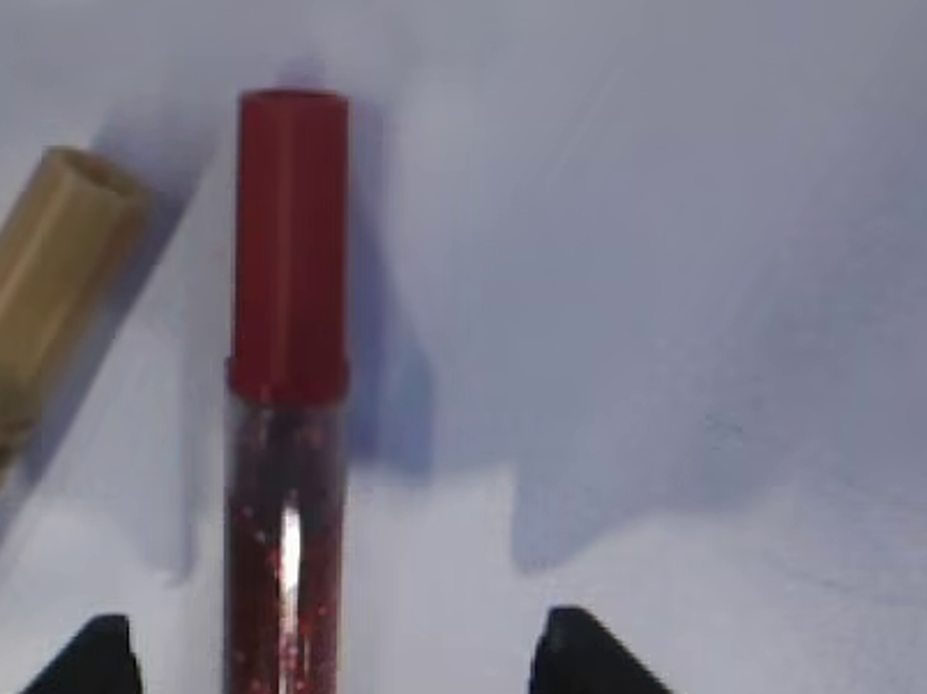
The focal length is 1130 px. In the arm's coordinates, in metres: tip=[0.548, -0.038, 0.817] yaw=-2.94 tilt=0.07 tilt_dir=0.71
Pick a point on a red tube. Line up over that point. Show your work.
Red tube: pixel (287, 363)
Spot straight below the gripper: (334, 586)
Error right in the picture ≈ -0.005 m
Error up in the picture ≈ 0.027 m
Picture right, in the arm's axes = (cos(yaw), sin(yaw)) = (cos(-2.94), sin(-2.94)) = (-0.980, -0.200)
Picture up, in the arm's axes = (-sin(yaw), cos(yaw)) = (0.200, -0.980)
Move = error right * picture right + error up * picture up = -0.005 * (-0.980, -0.200) + 0.027 * (0.200, -0.980) = (0.010, -0.025) m
New position = tip + move = (0.548, -0.038) + (0.010, -0.025) = (0.558, -0.063) m
Distance to move = sqrt(0.010^2 + (-0.025)^2) = 0.027 m
Lined up before the move (within 0.02 m)? 0.027 >= 0.02, so no
